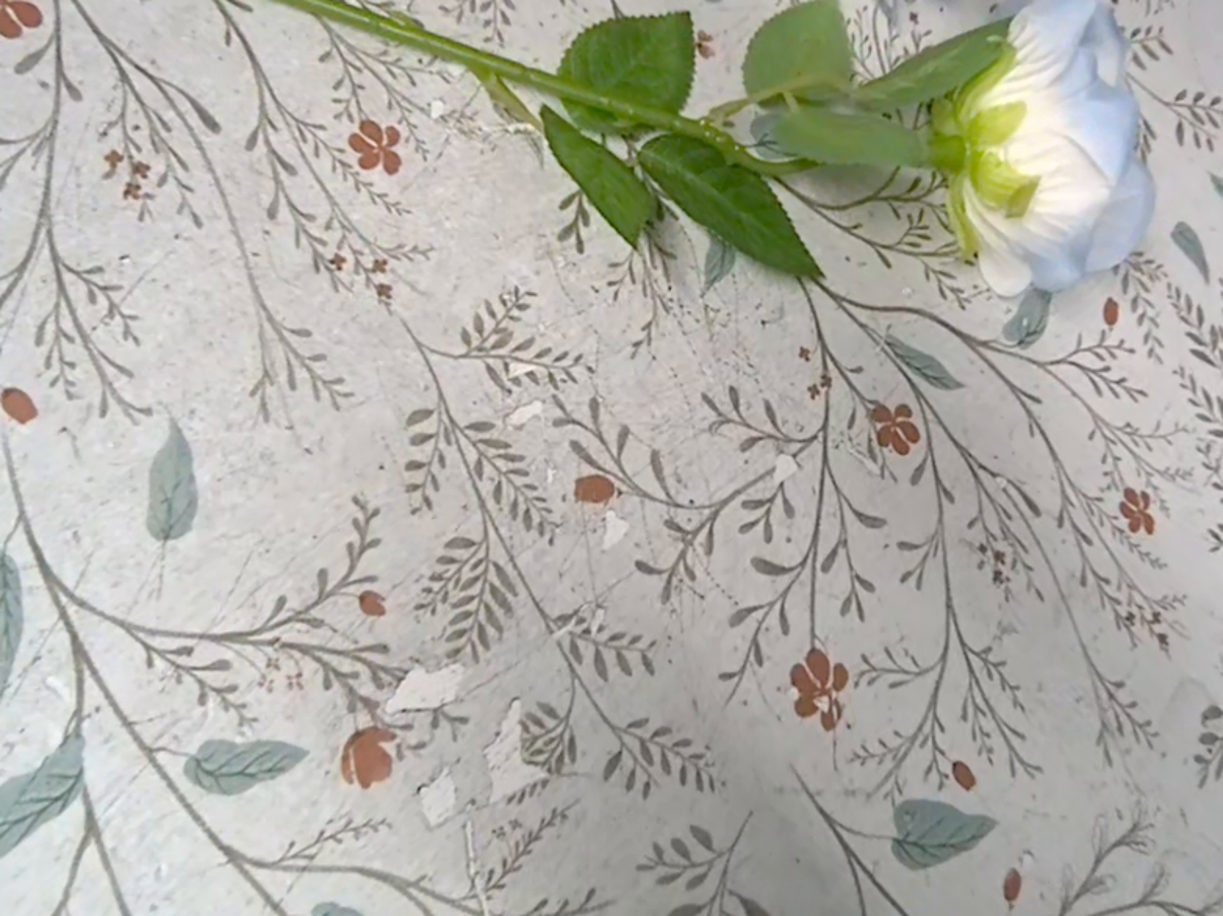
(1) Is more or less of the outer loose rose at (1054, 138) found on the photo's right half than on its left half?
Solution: more
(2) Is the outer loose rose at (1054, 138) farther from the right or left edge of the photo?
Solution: left
